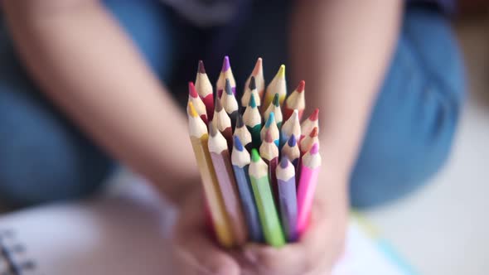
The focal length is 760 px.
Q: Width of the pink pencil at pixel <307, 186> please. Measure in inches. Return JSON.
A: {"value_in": 0.3}
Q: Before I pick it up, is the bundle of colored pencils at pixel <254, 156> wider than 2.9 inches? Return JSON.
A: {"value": false}
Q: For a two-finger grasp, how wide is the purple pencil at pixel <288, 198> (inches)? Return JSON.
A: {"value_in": 0.3}
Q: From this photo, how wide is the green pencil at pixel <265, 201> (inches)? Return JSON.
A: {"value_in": 0.3}
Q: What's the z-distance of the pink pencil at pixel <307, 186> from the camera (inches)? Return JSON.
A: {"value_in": 12.3}
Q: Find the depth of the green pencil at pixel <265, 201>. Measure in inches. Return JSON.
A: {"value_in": 12.3}
